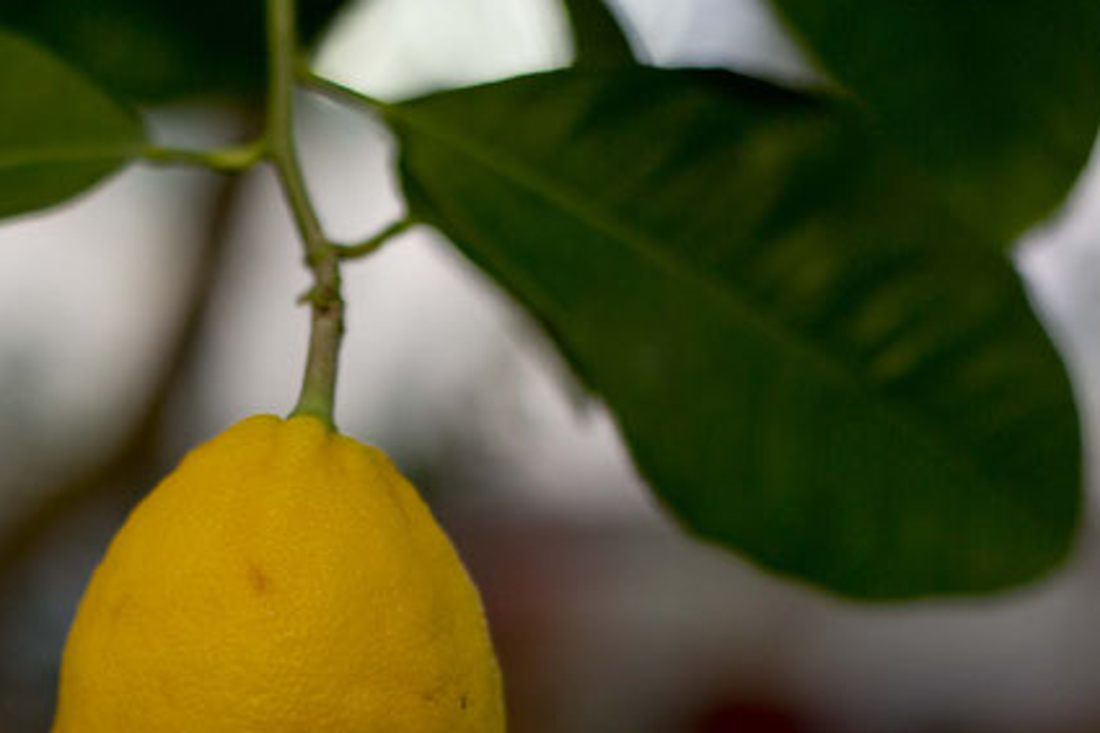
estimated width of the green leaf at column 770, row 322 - 5.5 centimetres
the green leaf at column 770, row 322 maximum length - 10.5 centimetres
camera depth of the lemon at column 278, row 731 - 34.2 centimetres
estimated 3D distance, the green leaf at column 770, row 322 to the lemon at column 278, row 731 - 8.8 centimetres
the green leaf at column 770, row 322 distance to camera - 35.7 centimetres
